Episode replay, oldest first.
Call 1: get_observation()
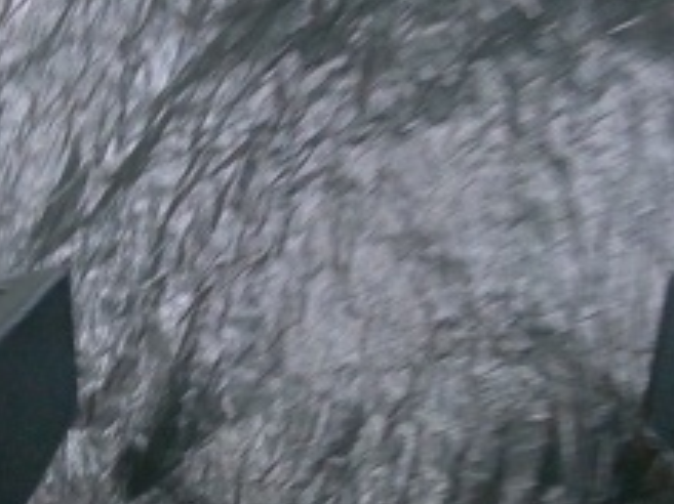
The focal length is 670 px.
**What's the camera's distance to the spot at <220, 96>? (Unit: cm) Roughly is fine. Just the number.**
11

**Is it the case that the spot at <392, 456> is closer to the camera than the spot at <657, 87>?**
Yes.

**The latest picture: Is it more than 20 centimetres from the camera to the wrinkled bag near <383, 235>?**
No.

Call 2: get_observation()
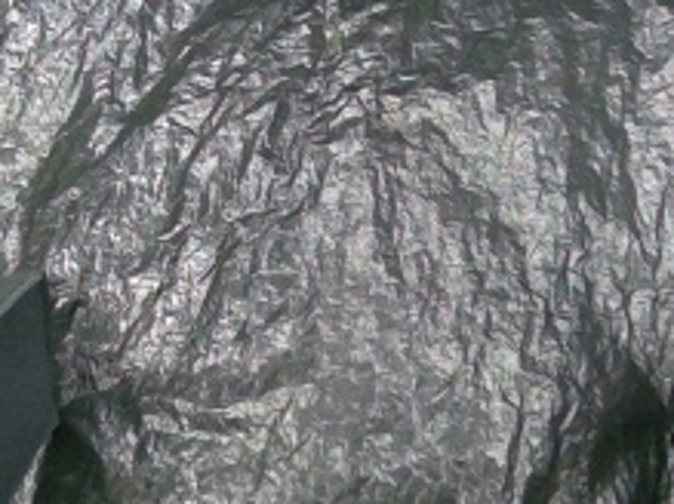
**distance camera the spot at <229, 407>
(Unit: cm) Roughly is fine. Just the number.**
10

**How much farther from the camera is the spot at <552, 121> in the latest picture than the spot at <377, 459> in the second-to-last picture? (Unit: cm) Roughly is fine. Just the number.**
4

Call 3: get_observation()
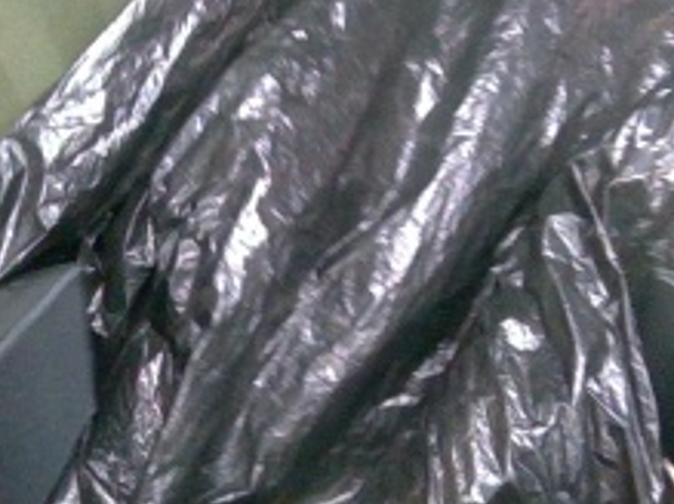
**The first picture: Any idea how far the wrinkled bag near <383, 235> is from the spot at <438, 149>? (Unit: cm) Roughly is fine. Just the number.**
2

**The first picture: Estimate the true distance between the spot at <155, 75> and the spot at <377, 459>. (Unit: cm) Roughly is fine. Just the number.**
8

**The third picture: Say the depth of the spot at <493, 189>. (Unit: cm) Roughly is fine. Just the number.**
11

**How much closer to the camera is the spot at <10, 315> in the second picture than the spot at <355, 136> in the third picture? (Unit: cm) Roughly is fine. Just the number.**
4

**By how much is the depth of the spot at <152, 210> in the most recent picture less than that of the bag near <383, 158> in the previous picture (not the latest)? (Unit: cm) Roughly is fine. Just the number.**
2

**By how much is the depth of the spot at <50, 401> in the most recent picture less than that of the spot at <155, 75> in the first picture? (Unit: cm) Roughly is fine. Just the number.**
4

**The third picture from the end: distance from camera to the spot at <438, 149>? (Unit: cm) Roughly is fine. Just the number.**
11

